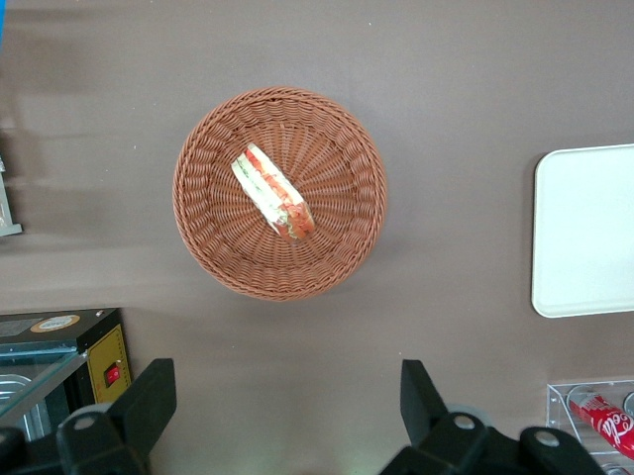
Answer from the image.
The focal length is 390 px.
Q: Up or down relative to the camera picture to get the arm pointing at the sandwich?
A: up
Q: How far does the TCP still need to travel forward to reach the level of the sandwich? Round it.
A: 13 in
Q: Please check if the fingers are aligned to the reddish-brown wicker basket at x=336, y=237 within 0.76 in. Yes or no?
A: no
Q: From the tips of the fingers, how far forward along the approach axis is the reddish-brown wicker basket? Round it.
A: 17 in
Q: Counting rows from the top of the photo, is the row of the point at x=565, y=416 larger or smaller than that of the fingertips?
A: larger
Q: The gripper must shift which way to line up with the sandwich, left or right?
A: left
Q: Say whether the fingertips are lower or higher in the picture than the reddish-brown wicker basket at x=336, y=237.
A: lower
